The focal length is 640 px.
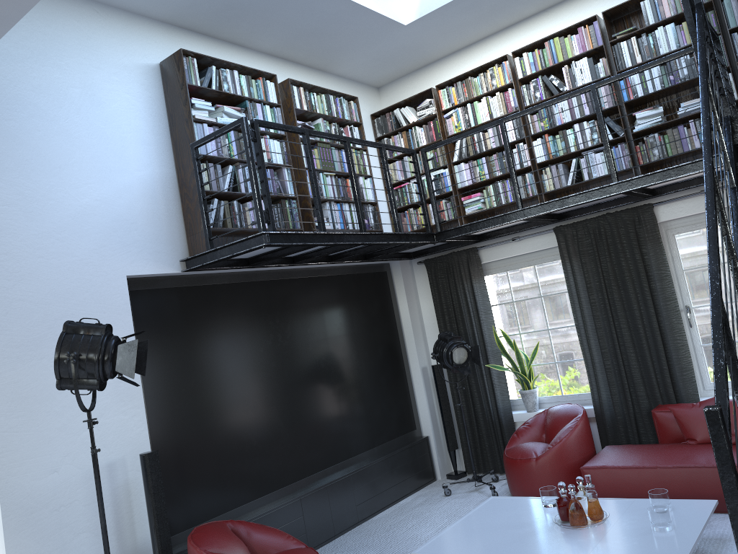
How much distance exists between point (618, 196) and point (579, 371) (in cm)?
180

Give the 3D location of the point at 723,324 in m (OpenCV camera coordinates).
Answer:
(1.18, 0.24, 2.13)

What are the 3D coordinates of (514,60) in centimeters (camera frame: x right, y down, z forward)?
(144, -188, 630)

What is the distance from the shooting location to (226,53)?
19.0 ft

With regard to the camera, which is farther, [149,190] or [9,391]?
[149,190]

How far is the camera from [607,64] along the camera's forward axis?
5738mm

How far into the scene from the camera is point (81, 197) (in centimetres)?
438

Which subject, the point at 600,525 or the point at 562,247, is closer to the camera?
the point at 600,525

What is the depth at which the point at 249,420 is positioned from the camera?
5.24 meters

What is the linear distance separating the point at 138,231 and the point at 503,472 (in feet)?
14.4

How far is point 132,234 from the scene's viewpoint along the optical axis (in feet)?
15.2

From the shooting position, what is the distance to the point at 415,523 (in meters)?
5.61

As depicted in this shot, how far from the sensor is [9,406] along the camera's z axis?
375 centimetres

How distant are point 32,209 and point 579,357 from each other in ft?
16.5

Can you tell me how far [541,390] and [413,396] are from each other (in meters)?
1.38

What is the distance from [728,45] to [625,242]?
1852 mm

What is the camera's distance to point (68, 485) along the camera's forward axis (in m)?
3.91

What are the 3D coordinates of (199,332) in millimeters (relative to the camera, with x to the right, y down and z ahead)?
(-1339, 643, 5040)

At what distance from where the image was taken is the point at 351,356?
640cm

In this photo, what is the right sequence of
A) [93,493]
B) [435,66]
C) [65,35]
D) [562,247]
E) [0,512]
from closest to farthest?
[0,512], [93,493], [65,35], [562,247], [435,66]

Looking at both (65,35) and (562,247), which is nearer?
(65,35)

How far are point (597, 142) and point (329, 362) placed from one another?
323 centimetres

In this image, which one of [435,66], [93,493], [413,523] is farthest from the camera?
[435,66]
